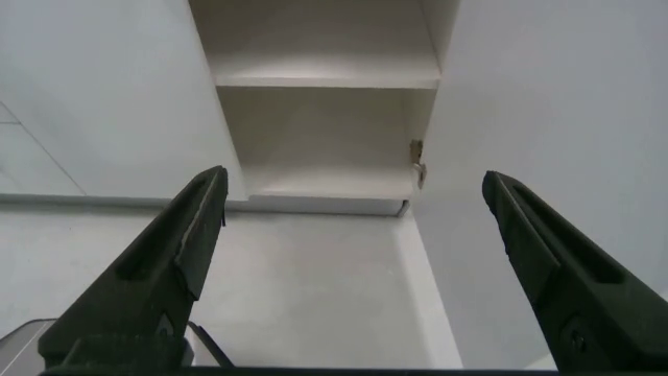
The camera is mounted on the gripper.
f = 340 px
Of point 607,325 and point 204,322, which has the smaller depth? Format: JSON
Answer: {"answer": "point 607,325"}
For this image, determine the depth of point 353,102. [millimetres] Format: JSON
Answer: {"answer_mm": 916}
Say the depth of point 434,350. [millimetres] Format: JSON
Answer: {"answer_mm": 647}
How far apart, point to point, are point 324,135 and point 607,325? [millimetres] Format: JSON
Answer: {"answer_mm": 802}
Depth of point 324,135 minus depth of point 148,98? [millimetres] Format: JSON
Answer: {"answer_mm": 253}
